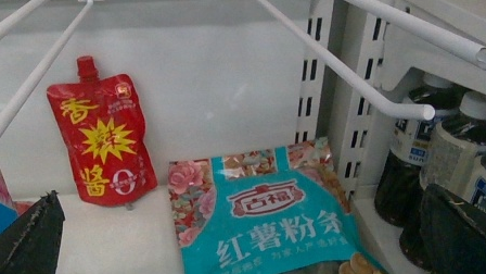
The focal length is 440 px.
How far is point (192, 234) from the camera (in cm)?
45.3
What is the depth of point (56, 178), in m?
0.523
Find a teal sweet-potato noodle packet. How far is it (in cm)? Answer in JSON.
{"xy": [288, 269], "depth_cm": 37.4}
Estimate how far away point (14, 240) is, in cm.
8.0
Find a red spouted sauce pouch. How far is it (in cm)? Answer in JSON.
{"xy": [101, 135], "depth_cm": 48.3}
